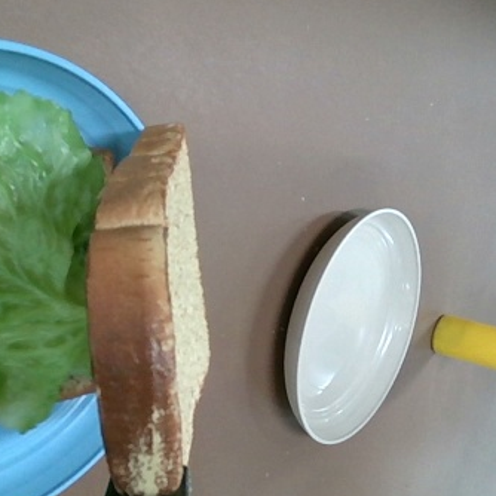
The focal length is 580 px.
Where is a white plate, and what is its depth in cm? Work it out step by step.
Pixel: (360, 293)
Edges: (317, 439), (386, 209)
Size in the image = sqrt((386 - 317)^2 + (439 - 209)^2) = 240 px
Actual size ≈ 19.6 cm
Depth = focal length * actual size / size in the image = 580 * 19.6 / 240 = 47.4 cm
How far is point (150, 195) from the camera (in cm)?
14.5
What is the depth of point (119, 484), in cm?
13.3
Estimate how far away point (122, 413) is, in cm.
12.5
